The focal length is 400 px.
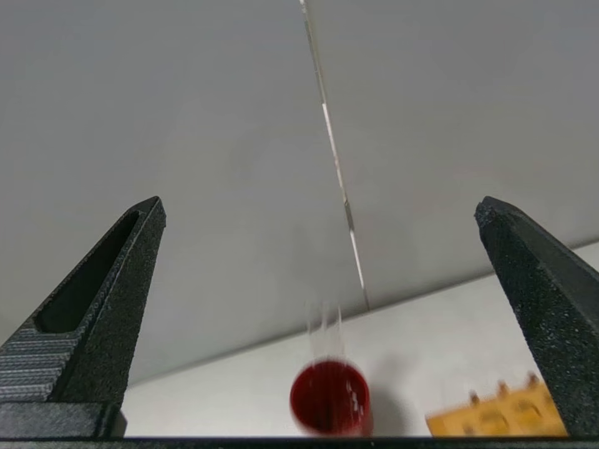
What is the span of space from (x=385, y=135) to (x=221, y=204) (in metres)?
0.179

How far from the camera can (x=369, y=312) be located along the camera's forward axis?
0.574m

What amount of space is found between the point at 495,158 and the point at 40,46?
434mm

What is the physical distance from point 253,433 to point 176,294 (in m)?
0.197

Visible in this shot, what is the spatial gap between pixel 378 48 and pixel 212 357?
18.35 inches

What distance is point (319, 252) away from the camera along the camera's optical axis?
0.488 m

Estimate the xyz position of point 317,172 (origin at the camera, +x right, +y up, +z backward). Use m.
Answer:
(0.018, 0.053, -0.408)

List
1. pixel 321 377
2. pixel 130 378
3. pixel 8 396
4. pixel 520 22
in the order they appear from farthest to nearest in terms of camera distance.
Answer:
pixel 130 378 > pixel 321 377 > pixel 520 22 > pixel 8 396

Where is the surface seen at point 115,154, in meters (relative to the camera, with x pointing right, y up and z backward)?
(-0.165, 0.063, -0.356)

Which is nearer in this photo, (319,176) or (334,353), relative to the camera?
(319,176)

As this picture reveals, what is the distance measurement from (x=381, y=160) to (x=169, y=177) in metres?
0.211

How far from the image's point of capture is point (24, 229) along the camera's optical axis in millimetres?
389

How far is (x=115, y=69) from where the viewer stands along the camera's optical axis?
310mm

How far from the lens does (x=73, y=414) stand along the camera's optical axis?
60 mm

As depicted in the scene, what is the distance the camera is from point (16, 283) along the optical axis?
0.430 m

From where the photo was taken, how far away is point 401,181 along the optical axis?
0.435m

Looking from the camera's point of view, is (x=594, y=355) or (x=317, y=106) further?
(x=317, y=106)

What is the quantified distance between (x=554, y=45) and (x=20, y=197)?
1.660 feet

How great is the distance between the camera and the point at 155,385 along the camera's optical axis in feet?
1.911

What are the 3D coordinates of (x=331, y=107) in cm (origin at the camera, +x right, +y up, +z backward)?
(2.8, 10.5, -36.2)

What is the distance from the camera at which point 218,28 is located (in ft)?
0.993

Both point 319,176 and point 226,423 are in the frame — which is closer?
point 319,176

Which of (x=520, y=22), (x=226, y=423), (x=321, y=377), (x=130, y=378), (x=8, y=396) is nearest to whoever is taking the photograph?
(x=8, y=396)
